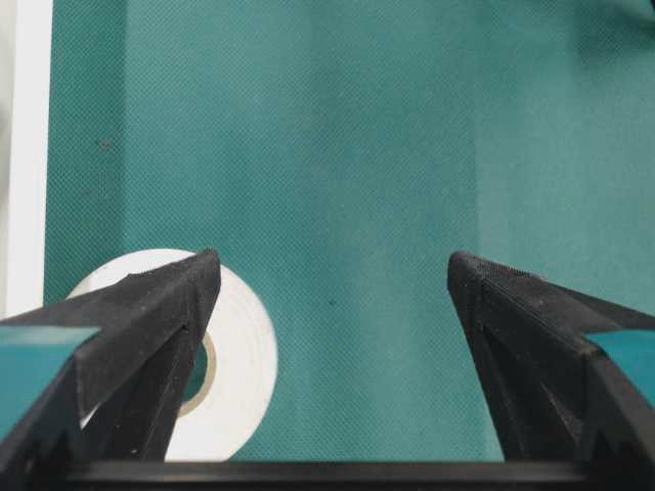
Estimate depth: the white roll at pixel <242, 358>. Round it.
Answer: 22cm
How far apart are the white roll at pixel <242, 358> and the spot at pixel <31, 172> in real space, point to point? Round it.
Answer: 9cm
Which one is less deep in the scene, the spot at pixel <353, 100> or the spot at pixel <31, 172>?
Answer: the spot at pixel <31, 172>
